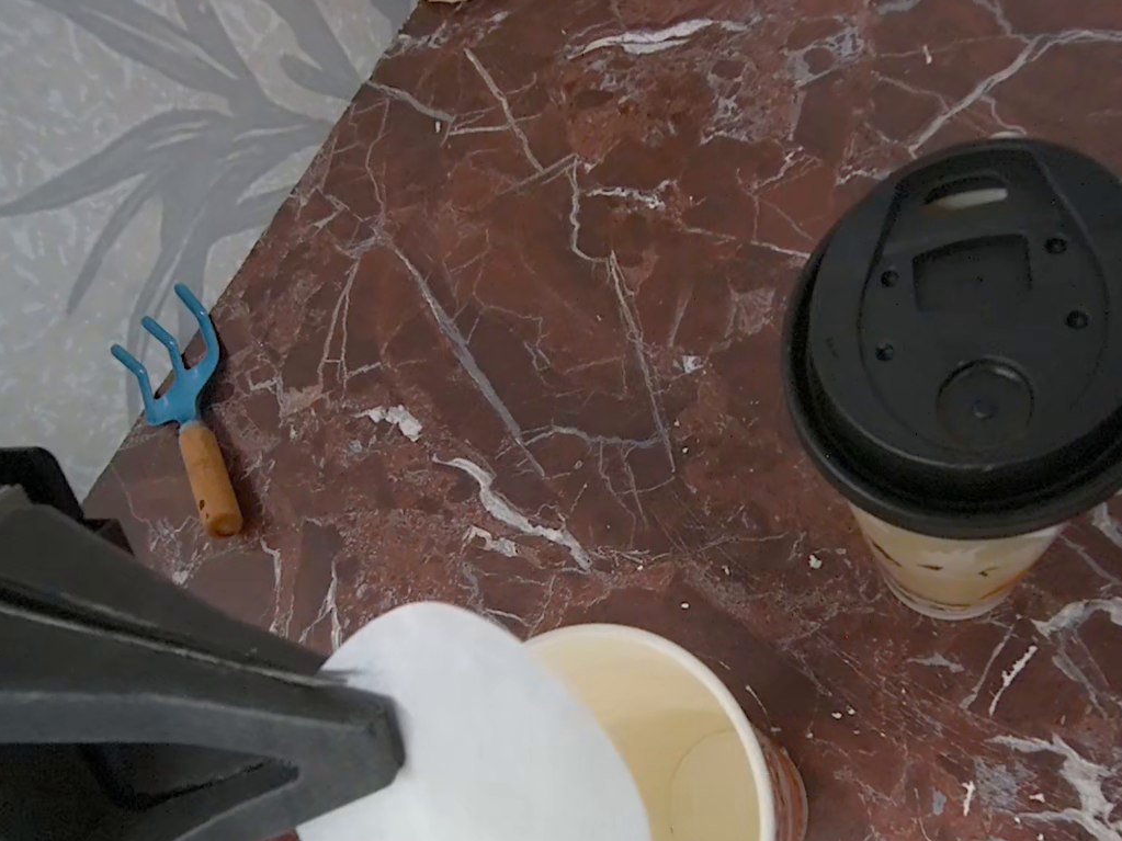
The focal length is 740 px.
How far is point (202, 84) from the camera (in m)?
0.551
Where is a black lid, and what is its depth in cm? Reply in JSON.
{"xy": [997, 291], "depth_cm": 16.5}
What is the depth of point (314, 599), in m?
0.446
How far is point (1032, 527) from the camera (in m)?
0.162
